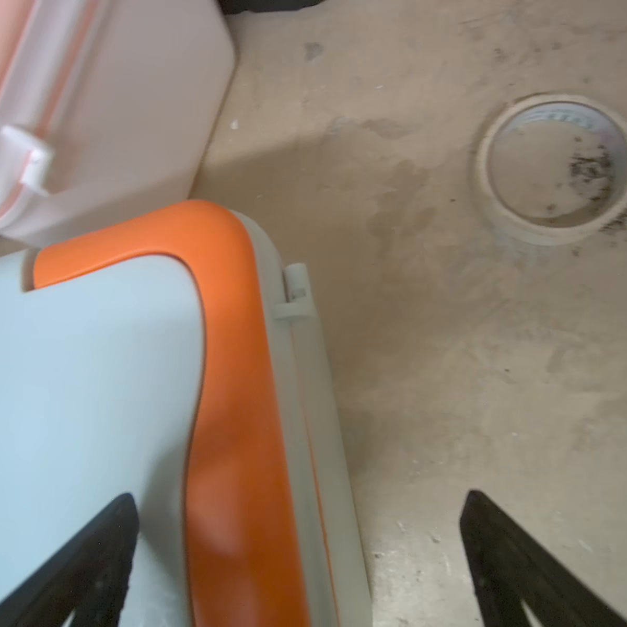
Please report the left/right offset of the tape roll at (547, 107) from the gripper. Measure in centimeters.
right by 16.8 cm
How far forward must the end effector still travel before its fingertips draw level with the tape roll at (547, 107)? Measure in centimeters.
about 20.9 cm
